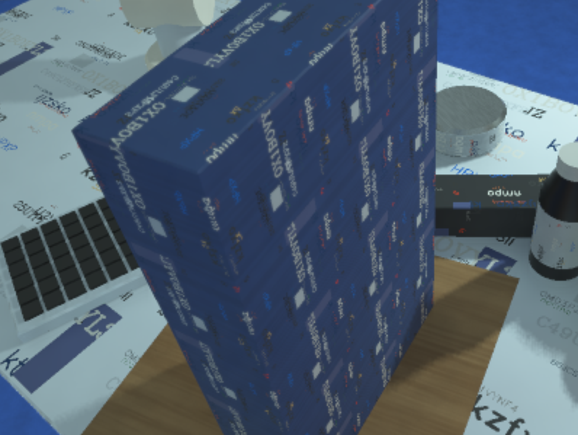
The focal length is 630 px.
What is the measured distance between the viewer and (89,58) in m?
0.896

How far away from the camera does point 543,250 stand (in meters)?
0.490

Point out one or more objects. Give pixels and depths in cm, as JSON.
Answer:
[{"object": "box", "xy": [289, 198], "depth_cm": 26.0}, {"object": "can", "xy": [468, 121], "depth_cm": 61.5}]

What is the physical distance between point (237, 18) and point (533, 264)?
34.8 cm

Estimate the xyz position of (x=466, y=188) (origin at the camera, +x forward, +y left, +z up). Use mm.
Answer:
(545, -157, 26)

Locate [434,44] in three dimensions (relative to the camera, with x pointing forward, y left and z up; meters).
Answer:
(0.340, -0.080, 0.094)

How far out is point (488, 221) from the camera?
0.534 metres

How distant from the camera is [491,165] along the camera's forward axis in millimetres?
616

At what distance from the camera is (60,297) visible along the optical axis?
0.556m

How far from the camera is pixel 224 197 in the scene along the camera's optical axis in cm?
22.2

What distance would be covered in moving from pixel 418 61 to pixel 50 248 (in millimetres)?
415

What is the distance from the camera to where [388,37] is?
29.1 cm

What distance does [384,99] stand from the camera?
0.307 meters

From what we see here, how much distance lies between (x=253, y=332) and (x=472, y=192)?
332 millimetres
